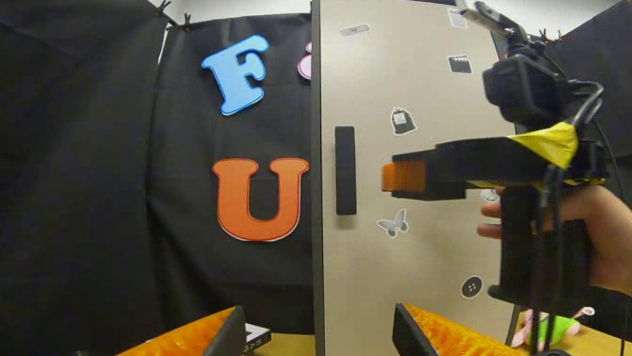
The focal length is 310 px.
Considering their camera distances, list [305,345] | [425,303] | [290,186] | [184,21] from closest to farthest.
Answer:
1. [425,303]
2. [305,345]
3. [290,186]
4. [184,21]

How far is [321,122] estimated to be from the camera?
46.9 centimetres

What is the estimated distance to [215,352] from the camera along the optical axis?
101 mm

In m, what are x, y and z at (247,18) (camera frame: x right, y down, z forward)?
(-0.293, -0.751, 1.070)

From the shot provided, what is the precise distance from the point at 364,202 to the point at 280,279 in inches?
21.17

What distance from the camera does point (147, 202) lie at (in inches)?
35.26

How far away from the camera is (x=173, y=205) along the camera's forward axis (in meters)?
0.900

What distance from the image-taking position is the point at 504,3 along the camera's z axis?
120.2 centimetres

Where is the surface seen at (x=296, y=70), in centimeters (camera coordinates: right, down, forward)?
(-7.3, -43.7, 101.3)

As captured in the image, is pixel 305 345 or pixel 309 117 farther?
pixel 309 117

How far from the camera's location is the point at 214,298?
2.841ft

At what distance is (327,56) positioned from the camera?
0.482m

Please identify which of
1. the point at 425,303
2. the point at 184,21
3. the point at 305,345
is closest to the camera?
the point at 425,303

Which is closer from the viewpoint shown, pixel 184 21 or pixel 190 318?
pixel 190 318

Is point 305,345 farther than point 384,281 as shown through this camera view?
Yes

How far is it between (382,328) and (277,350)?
0.419 metres

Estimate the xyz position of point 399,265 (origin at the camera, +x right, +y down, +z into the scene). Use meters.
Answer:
(0.130, 0.155, 0.440)

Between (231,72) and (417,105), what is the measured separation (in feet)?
2.545

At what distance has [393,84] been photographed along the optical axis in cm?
47.1

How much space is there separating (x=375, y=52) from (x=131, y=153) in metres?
0.794

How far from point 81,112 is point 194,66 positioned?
0.486 meters

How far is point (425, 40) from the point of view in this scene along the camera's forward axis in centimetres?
48.0

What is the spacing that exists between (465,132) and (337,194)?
0.245 meters
